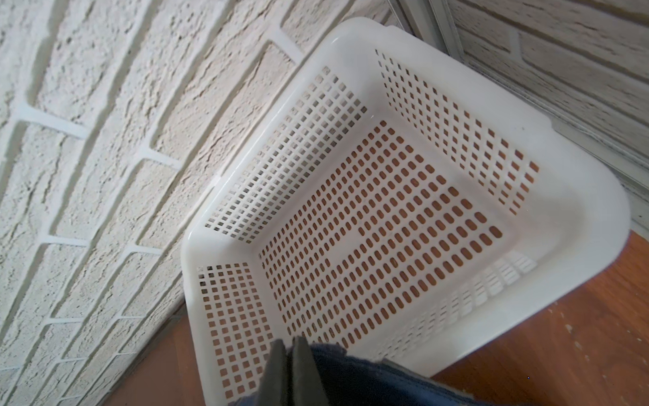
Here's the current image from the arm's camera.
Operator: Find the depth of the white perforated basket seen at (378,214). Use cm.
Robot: Approximately 31.4 cm
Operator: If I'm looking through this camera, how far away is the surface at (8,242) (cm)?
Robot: Approximately 24.7 cm
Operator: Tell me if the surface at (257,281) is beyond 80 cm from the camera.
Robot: No
